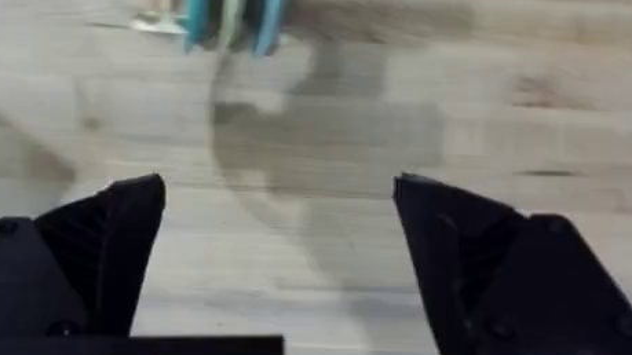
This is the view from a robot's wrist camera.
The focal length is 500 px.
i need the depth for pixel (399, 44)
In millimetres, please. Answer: ~434 mm.
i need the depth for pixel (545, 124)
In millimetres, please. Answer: ~462 mm.
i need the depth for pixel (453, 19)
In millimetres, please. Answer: ~434 mm.
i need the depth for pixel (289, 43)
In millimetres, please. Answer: ~423 mm.
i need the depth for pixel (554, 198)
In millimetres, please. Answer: ~477 mm.
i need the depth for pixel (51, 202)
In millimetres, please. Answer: ~428 mm.
